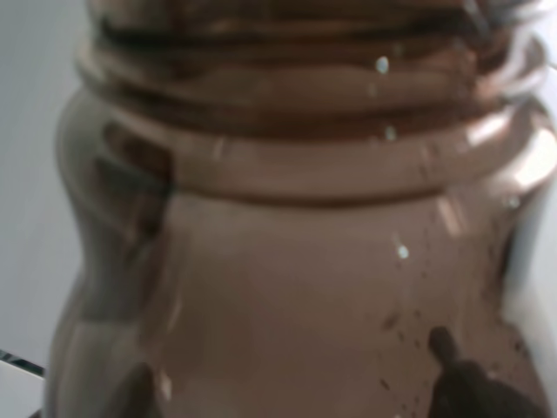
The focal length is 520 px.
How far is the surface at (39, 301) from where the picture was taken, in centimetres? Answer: 35.4 cm
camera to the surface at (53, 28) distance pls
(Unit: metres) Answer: 0.355 m
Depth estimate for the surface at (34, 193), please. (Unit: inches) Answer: 14.0 in
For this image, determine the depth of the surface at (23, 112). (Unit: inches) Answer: 14.1 in
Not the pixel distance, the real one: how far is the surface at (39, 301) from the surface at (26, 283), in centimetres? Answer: 1.5 cm
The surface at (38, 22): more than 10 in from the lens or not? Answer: Yes
